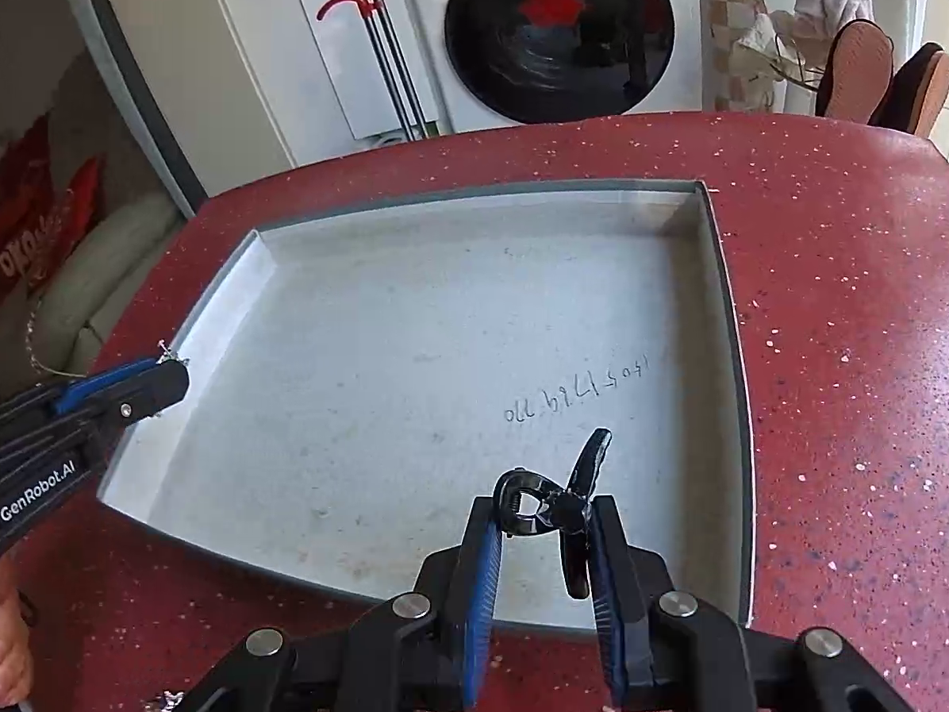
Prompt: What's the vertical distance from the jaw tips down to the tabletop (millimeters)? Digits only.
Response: 40

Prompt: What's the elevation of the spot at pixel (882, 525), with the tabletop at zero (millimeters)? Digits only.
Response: 0

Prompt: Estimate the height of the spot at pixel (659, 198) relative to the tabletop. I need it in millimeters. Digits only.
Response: 24

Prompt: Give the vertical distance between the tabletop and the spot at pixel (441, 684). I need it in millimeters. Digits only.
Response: 91

